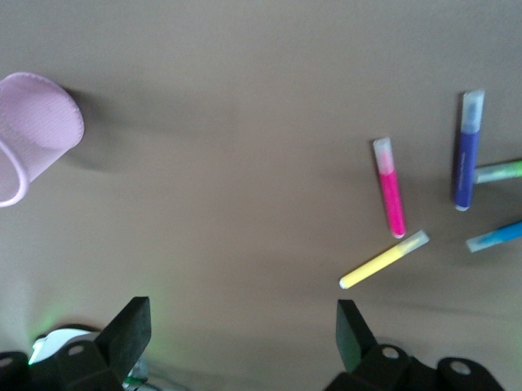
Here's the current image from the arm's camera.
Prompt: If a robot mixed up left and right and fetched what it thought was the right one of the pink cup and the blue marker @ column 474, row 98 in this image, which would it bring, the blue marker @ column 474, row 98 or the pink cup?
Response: the pink cup

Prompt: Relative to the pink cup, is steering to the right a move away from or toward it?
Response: away from

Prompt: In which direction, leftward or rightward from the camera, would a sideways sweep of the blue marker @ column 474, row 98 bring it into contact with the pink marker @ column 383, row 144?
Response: leftward

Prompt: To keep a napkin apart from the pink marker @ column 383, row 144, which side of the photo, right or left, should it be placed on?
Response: left

